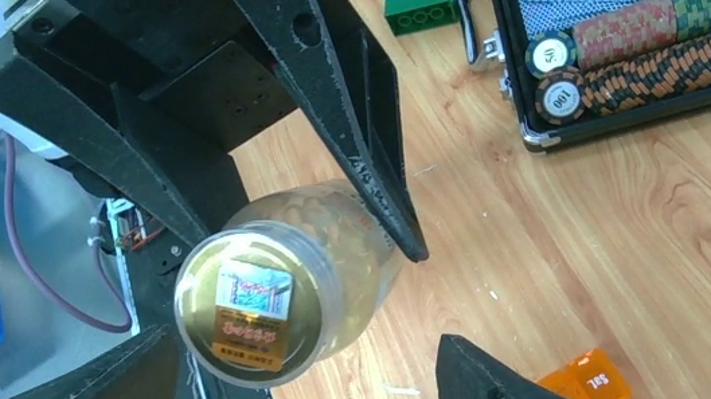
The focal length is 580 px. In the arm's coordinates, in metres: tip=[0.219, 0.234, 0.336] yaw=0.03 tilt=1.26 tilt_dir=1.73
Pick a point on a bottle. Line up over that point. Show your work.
Bottle: pixel (284, 284)
Going straight down, the gripper lands at: (304, 343)
Gap right in the image ~ 0.004 m
Gap up in the image ~ 0.009 m
Image right, in the arm's axes = (cos(yaw), sin(yaw)) = (cos(0.03), sin(0.03)) = (1.000, 0.030)
Image up, in the arm's axes = (-sin(yaw), cos(yaw)) = (-0.030, 1.000)
Move = gap right * image right + gap up * image up = 0.004 * (1.000, 0.030) + 0.009 * (-0.030, 1.000) = (0.004, 0.009) m
Target = tip + move = (0.219, 0.234) + (0.004, 0.009) = (0.223, 0.243) m
Distance to move = sqrt(0.004**2 + 0.009**2) = 0.010 m
Lined up before the move (within 0.02 m)? 0.010 < 0.02, so yes
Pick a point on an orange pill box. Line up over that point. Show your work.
Orange pill box: pixel (588, 380)
Going straight down, the gripper lands at: (304, 343)
Gap right in the image ~ 0.072 m
Gap up in the image ~ 0.032 m (measured parallel to the ground, though from here the point appears below the landing spot)
Image right, in the arm's axes = (cos(yaw), sin(yaw)) = (cos(0.03), sin(0.03)) = (1.000, 0.030)
Image up, in the arm's axes = (-sin(yaw), cos(yaw)) = (-0.030, 1.000)
Move = gap right * image right + gap up * image up = 0.072 * (1.000, 0.030) + 0.032 * (-0.030, 1.000) = (0.071, 0.034) m
Target = tip + move = (0.219, 0.234) + (0.071, 0.034) = (0.290, 0.268) m
Distance to move = sqrt(0.071**2 + 0.034**2) = 0.079 m
Lined up before the move (within 0.02 m)? 0.079 >= 0.02, so no
